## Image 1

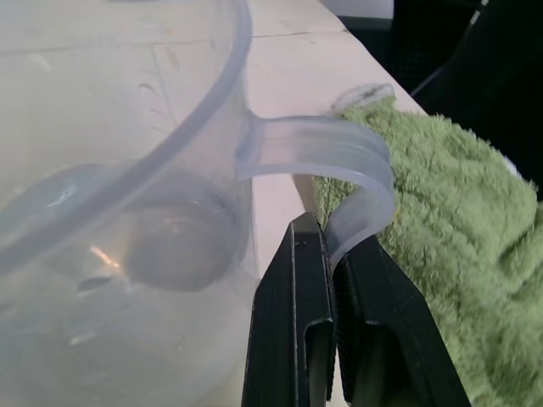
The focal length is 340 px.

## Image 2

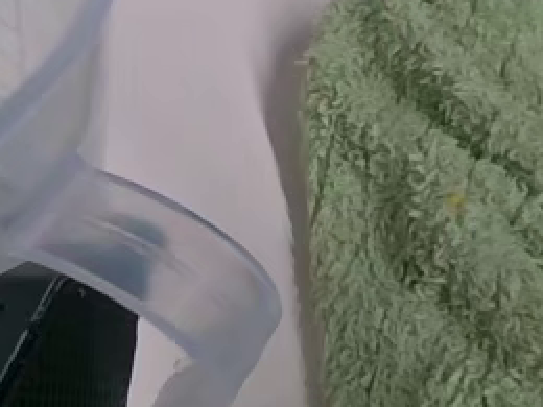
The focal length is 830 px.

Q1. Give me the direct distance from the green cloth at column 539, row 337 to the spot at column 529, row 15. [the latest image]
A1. I get 3.4 inches.

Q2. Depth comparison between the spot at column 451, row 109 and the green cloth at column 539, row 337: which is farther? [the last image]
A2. I'd go with the spot at column 451, row 109.

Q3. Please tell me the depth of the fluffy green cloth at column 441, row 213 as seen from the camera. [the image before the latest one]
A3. Around 5.9 inches.

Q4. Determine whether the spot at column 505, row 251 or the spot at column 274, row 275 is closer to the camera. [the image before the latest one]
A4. The spot at column 274, row 275.

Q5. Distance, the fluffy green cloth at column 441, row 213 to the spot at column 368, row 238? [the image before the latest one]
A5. Approximately 3.7 inches.

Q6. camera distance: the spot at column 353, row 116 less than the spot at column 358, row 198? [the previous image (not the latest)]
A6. No

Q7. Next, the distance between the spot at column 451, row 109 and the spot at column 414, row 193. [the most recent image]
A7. 1.1 inches

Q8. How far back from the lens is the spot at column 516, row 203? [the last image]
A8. Roughly 6.6 inches.

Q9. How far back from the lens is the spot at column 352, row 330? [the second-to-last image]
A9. It's roughly 2.4 inches from the lens.

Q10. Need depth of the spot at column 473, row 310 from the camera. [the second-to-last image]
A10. I'd say 4.8 inches.

